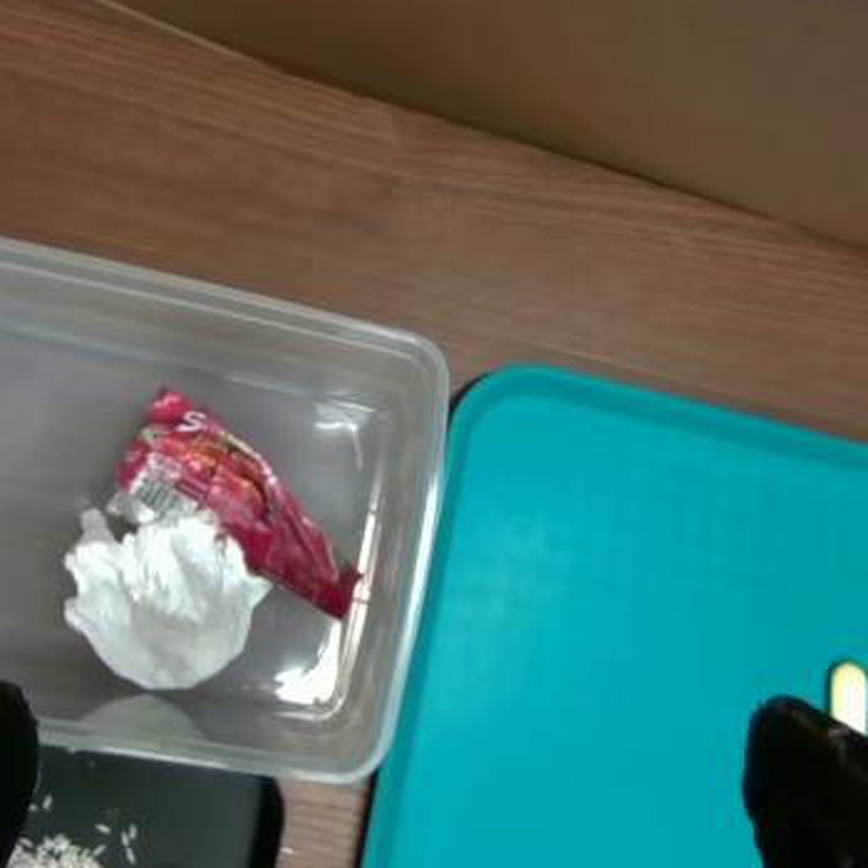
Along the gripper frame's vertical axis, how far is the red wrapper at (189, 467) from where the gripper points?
Move the gripper 0.115 meters down.
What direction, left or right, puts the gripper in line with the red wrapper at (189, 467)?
Left, as far as I can tell.
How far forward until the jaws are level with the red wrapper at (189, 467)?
Roughly 0.285 meters.
